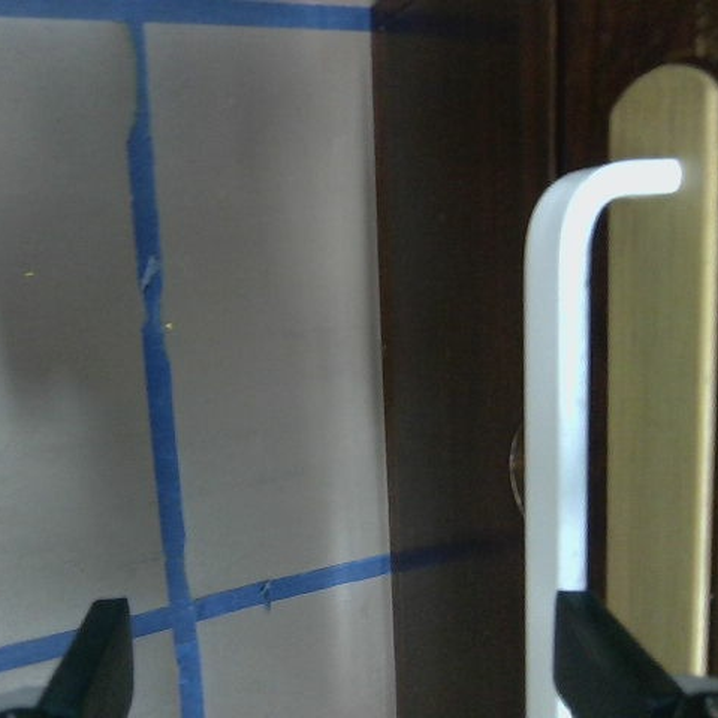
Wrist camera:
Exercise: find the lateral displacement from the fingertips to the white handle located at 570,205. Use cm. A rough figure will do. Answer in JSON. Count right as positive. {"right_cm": 5}
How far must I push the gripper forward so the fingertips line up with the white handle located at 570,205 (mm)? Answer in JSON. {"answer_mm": 12}
